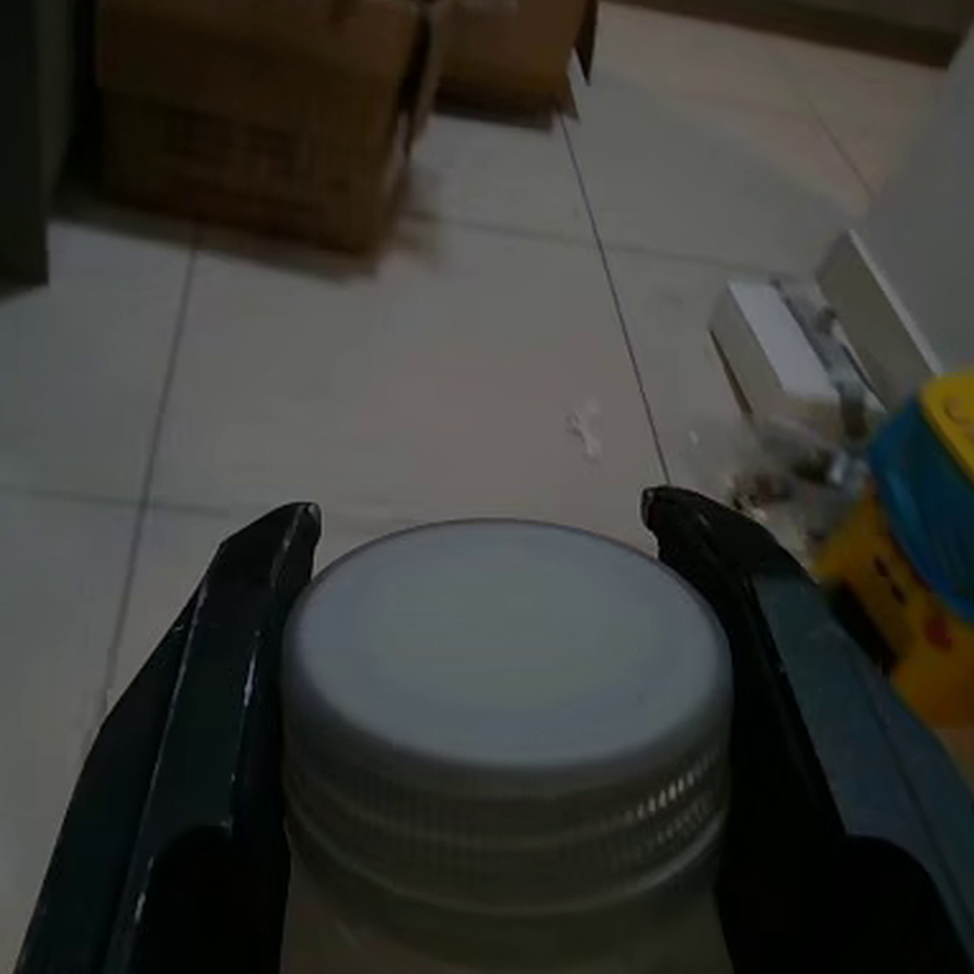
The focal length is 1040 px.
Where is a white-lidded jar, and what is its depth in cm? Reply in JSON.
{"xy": [501, 707], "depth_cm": 7.1}
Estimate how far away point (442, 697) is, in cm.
7.2
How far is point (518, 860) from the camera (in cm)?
6.7
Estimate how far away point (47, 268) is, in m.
1.12
